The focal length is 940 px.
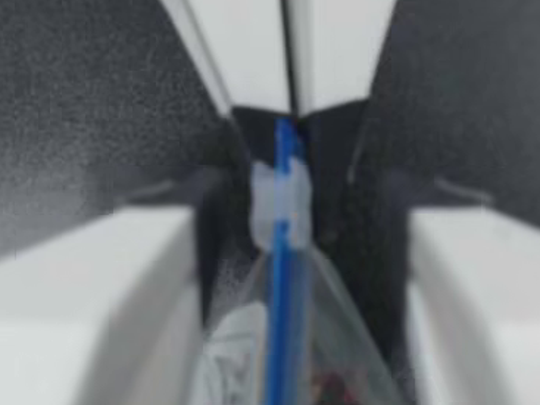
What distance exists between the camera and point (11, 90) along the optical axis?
0.32 m

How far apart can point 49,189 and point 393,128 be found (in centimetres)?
11.7

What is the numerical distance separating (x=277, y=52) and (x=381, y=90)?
0.19 metres

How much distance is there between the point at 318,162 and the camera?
0.467 ft

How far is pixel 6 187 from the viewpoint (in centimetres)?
30.9

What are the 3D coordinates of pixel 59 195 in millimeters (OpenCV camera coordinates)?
(-69, -2, 308)

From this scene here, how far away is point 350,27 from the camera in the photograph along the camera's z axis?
0.449 ft

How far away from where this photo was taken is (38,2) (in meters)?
0.34

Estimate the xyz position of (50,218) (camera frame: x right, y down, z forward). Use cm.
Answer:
(-7.1, 0.5, 30.5)

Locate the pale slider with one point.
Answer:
(274, 203)

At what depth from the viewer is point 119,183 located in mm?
310

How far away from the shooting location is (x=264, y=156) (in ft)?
0.47

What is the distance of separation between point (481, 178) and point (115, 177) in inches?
4.80

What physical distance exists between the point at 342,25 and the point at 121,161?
0.613 feet

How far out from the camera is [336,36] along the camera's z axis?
5.39 inches
